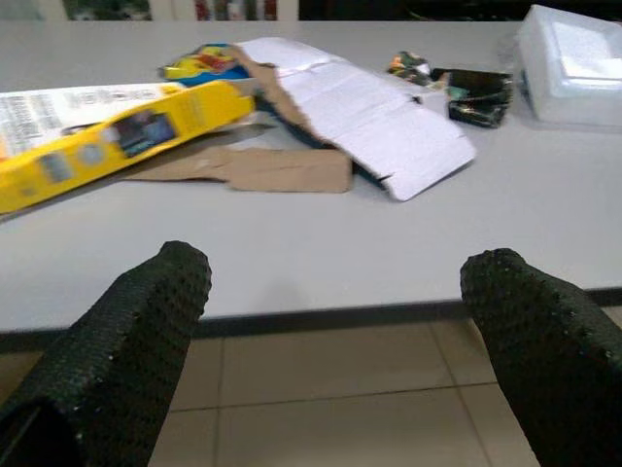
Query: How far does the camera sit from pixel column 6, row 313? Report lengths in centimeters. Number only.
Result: 16.5
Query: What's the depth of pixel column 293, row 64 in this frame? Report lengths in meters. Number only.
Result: 0.331
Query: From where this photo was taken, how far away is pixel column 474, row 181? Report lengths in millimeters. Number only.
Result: 263
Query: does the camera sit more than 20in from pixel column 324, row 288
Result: no
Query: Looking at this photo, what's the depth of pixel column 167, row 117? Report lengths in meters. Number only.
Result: 0.256
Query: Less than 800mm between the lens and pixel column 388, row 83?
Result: yes
